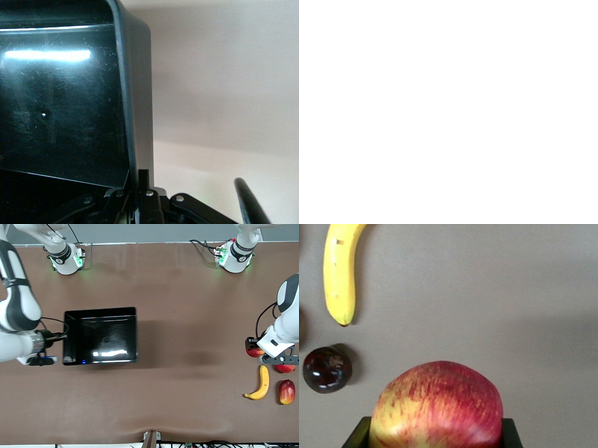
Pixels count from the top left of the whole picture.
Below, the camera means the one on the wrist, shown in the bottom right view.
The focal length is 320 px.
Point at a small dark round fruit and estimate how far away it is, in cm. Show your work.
Pixel: (327, 369)
Opposite edges: (303, 376), (350, 363)
Size in pixels = sqrt((350 - 303)**2 + (376 - 363)**2) = 49 px
True size ~ 5.9 cm
Depth = focal length * true size / size in pixels = 320 * 5.9 / 49 = 38.5 cm
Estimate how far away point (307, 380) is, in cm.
39.9
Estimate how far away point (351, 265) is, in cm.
39.7
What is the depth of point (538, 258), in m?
0.40
